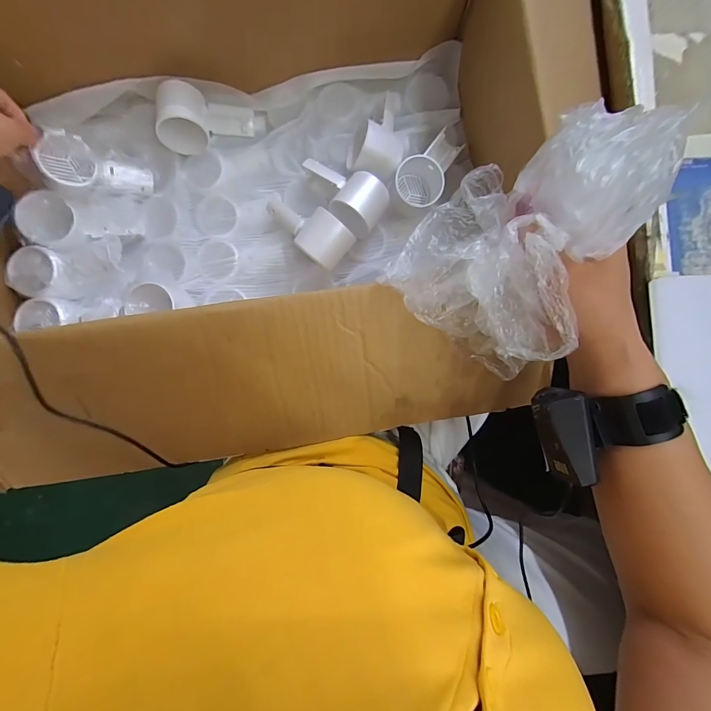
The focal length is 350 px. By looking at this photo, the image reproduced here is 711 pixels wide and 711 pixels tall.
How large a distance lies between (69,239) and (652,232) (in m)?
0.602

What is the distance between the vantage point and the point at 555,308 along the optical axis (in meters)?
0.221

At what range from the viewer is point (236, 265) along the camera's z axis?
0.455 m

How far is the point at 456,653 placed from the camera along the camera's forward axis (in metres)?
0.166

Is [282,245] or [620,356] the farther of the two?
[282,245]

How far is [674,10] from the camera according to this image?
1.076 ft

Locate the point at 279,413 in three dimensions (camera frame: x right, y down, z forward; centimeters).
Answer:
(-7.4, 5.6, 34.2)

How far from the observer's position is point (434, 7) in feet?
1.361

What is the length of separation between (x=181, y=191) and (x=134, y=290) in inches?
6.02

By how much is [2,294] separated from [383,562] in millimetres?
479

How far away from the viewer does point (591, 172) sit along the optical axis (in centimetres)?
18.1

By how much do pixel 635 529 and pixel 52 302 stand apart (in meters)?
0.587

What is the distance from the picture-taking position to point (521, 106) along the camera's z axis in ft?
1.094

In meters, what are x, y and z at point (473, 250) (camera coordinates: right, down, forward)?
(0.077, -0.068, 0.228)

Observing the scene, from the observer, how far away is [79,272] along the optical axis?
401mm

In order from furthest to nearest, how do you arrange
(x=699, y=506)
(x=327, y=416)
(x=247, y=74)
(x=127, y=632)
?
(x=247, y=74)
(x=327, y=416)
(x=699, y=506)
(x=127, y=632)

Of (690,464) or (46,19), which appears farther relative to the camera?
(46,19)

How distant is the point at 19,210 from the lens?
390 millimetres

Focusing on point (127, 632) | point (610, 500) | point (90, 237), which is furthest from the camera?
point (90, 237)

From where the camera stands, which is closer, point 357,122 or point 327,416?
point 327,416

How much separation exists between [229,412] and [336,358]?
11.5 cm

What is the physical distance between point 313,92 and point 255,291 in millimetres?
274

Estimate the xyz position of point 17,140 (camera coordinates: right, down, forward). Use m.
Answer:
(-0.305, -0.194, 0.317)
